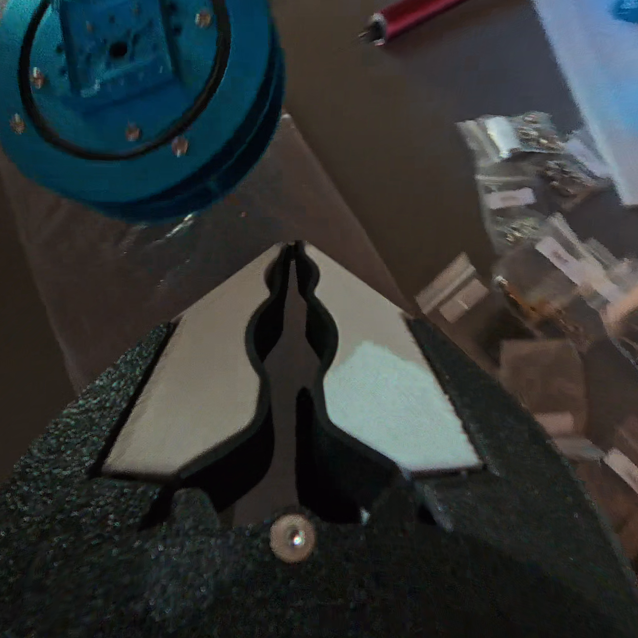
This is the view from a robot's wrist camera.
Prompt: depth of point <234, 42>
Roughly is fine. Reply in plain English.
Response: From the look of it, point <234, 42> is 134 mm from the camera.

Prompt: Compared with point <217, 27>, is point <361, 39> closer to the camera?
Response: Nope.

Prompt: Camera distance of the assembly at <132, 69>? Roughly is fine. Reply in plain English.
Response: From where the picture was taken, the assembly at <132, 69> is about 133 mm away.

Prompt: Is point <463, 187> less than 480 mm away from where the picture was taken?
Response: Yep.

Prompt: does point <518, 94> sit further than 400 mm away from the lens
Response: Nope.

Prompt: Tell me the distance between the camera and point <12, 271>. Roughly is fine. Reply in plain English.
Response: The estimated depth of point <12, 271> from the camera is 210 mm.

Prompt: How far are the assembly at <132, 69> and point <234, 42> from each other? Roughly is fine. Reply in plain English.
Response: In the real scene, the assembly at <132, 69> and point <234, 42> are separated by 39 mm, point to point.

